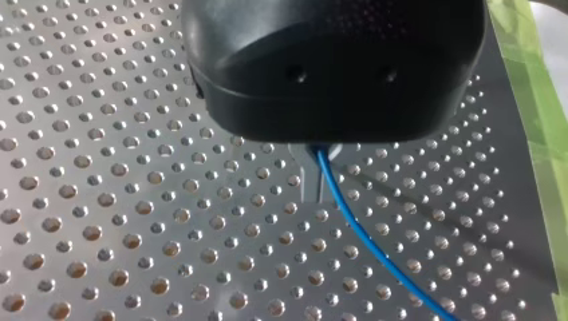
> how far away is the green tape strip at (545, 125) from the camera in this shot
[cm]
34.6
